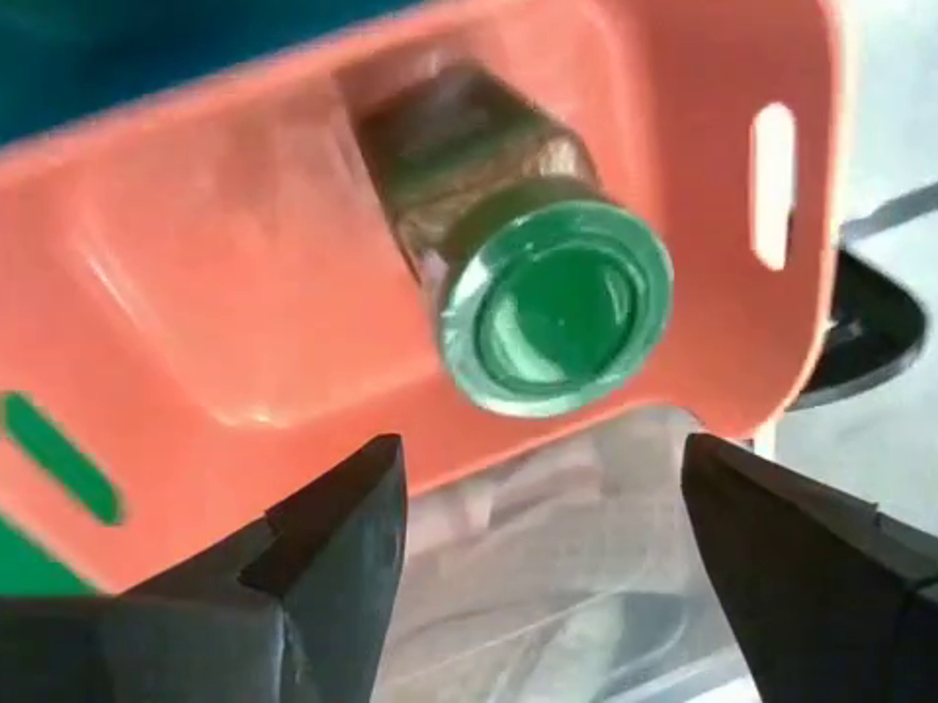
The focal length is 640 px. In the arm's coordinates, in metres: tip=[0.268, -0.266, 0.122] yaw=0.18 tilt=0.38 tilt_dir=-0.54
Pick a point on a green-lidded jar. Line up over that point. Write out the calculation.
Green-lidded jar: at (557, 311)
Going straight down, the gripper lands at: (533, 416)
Gap right in the image ≈ 0.004 m
Gap up in the image ≈ 0.022 m
Image right, in the arm's axes = (cos(yaw), sin(yaw)) = (cos(0.18), sin(0.18)) = (0.984, 0.179)
Image up, in the arm's axes = (-sin(yaw), cos(yaw)) = (-0.179, 0.984)
Move = gap right × image right + gap up × image up = 0.004 × (0.984, 0.179) + 0.022 × (-0.179, 0.984) = (0.000, 0.022) m
Target = tip + move = (0.268, -0.266) + (0.000, 0.022) = (0.268, -0.244) m
Distance to move = √(0.000² + 0.022²) = 0.022 m
Lined up before moving (within 0.02 m)? 0.022 ≥ 0.02, so no
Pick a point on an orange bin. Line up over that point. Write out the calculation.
Orange bin: at (155, 293)
Going straight down, the gripper lands at: (533, 416)
Gap right in the image ≈ -0.086 m
Gap up in the image ≈ -0.019 m, after correcting for the viewing angle (in raw pixels, the point is above the landing spot)
Image right, in the arm's axes = (cos(yaw), sin(yaw)) = (cos(0.18), sin(0.18)) = (0.984, 0.179)
Image up, in the arm's axes = (-sin(yaw), cos(yaw)) = (-0.179, 0.984)
Move = gap right × image right + gap up × image up = -0.086 × (0.984, 0.179) + (-0.019) × (-0.179, 0.984) = (-0.081, -0.034) m
Target = tip + move = (0.268, -0.266) + (-0.081, -0.034) = (0.187, -0.300) m
Distance to move = √((-0.081)² + (-0.034)²) = 0.088 m
Lined up before moving (within 0.02 m)? 0.088 ≥ 0.02, so no
